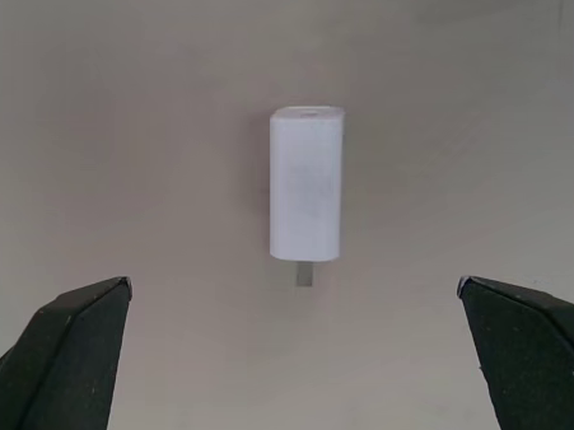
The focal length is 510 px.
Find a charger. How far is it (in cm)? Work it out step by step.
Position in the image: (308, 182)
Edges: (270, 196), (340, 196)
Span in pixels = 340 - 270 = 70 px
True span ≈ 2.3 cm
Distance from the camera = focal length * true span / span in pixels = 510 * 2.3 / 70 = 16.8 cm
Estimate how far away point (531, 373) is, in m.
0.08
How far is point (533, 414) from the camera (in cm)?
7.7
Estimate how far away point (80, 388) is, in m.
0.07
